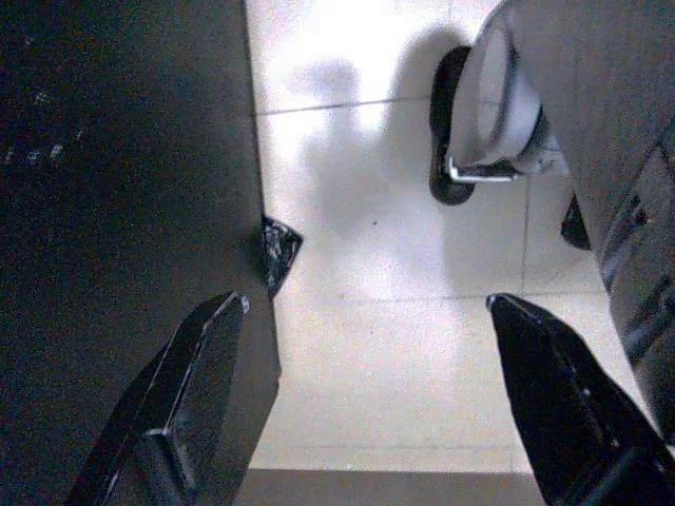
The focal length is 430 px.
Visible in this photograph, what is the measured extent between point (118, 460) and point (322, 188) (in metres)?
0.57

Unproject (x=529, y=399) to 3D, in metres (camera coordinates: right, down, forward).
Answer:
(0.040, 0.031, 0.091)

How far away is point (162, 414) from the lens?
7.0cm

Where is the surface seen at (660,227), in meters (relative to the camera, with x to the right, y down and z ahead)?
(0.074, -0.006, 0.099)

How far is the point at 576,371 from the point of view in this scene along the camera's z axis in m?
0.08

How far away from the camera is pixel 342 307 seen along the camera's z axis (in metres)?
0.69

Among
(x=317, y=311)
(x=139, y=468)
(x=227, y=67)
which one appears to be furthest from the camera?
(x=317, y=311)

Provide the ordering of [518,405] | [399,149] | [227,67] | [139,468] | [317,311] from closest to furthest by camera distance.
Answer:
[139,468] → [518,405] → [227,67] → [399,149] → [317,311]

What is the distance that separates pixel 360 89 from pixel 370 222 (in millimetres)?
185

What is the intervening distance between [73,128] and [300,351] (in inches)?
21.16

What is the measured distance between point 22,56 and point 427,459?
0.82 m

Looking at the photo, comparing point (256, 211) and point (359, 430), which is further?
point (359, 430)

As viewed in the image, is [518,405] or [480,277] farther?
[480,277]

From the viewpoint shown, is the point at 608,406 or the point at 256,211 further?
the point at 256,211

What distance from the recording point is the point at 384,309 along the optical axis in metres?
0.68

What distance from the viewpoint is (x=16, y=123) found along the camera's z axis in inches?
8.78

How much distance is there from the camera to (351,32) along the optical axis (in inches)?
21.46

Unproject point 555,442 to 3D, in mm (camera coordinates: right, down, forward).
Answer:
(40, 35, 79)

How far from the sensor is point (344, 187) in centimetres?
61.7

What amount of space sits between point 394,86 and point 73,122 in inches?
15.93

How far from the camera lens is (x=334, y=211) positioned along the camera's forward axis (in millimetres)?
631

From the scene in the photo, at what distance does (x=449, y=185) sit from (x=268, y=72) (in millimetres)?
283

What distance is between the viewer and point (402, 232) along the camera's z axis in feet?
2.07
